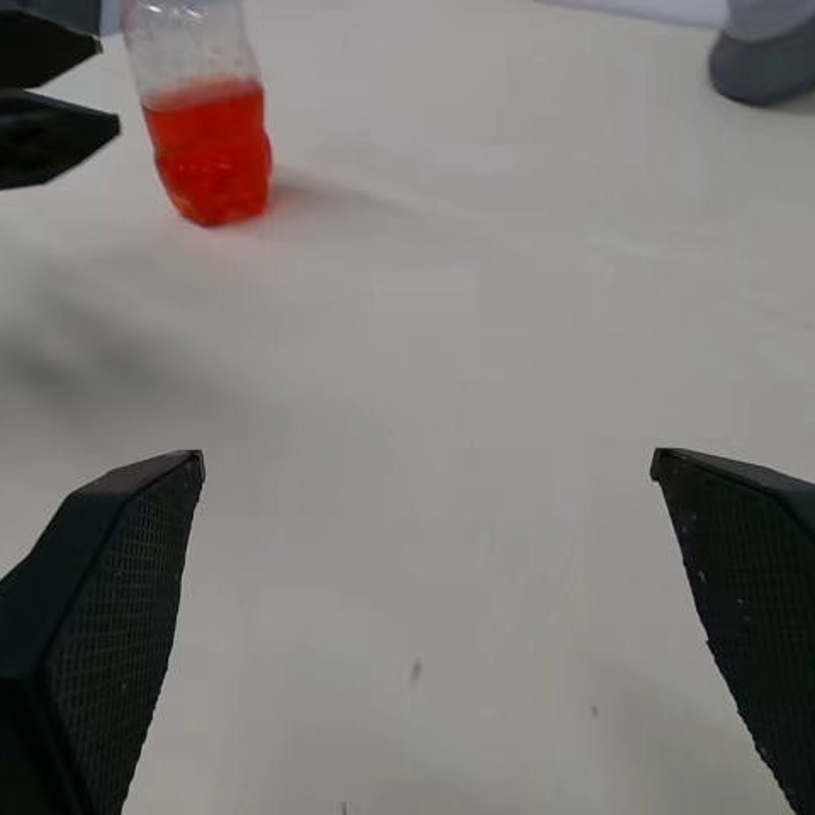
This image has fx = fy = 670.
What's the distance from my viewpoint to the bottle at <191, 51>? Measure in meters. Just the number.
0.32
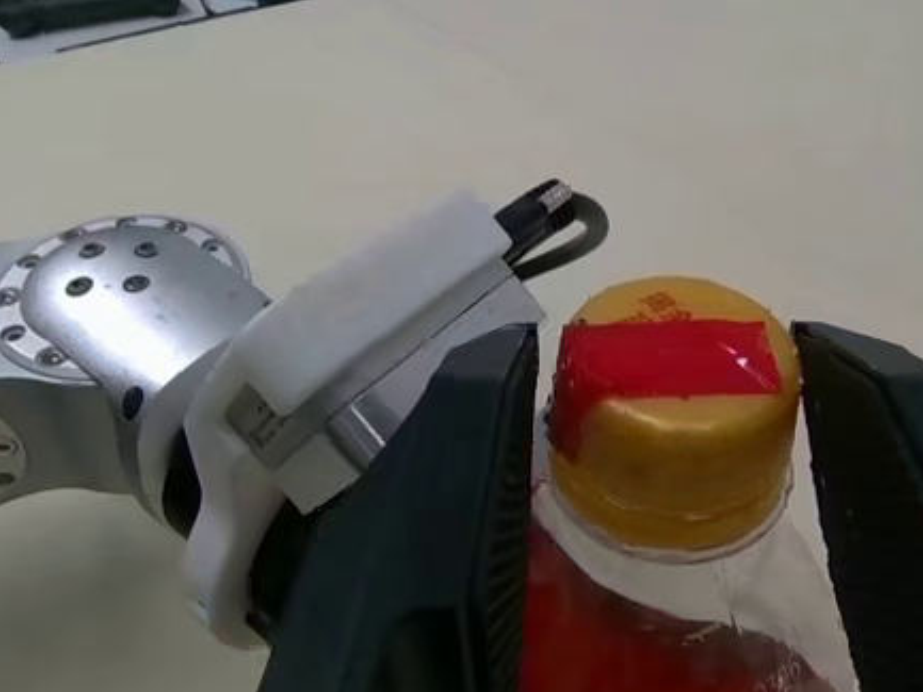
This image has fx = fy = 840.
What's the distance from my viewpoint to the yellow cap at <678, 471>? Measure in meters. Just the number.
0.08
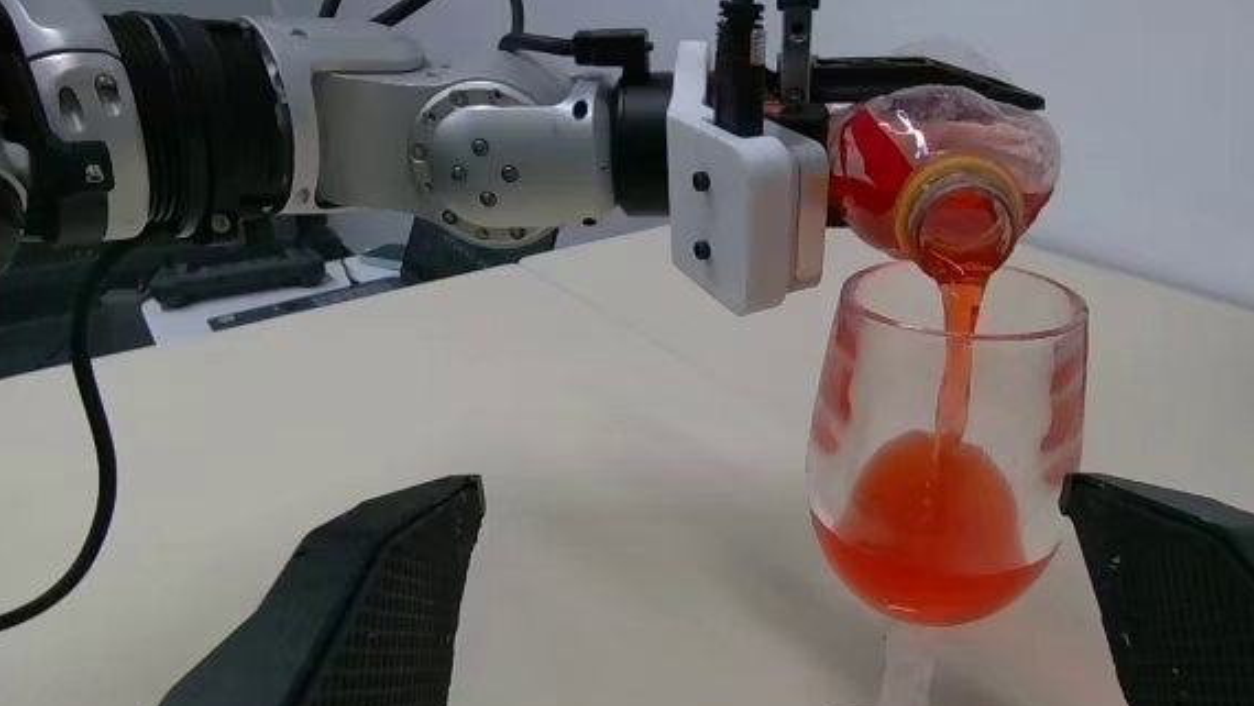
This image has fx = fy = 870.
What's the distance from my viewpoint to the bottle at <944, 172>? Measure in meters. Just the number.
0.22
